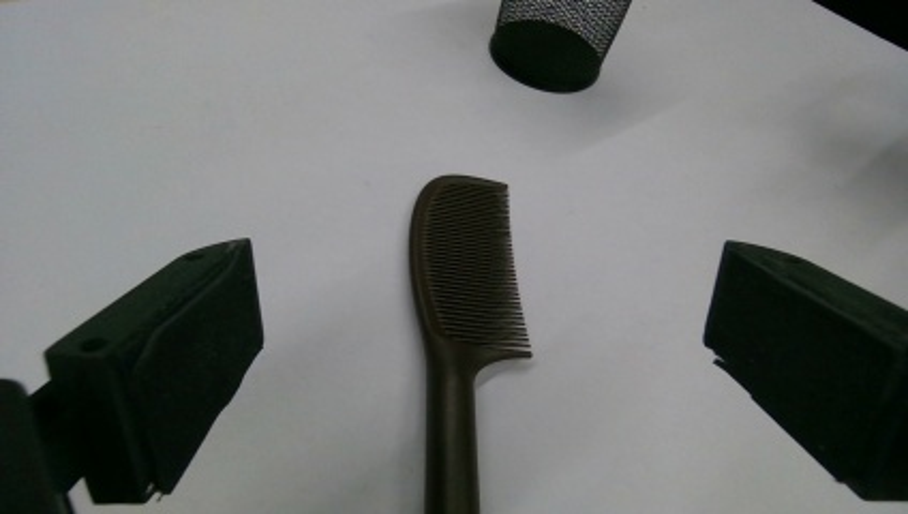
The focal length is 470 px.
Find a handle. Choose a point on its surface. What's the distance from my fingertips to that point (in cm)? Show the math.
Where the fingertips would meet: at (495, 265), depth ~ 11.2 cm
Handle: at (452, 465), depth ~ 15.9 cm
Ahead = object depth - fingertip depth = 15.9 - 11.2 = 4.7 cm
Right of the fingertips ~ -1.0 cm
Down from the fingertips ~ 6.9 cm
Total distance = sqrt(ahead**2 + right**2 + down**2) = sqrt(4.7**2 + (-1.0)**2 + 6.9**2) = 8.4 cm
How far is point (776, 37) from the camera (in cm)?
43.1
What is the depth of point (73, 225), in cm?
20.3
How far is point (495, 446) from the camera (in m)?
0.181
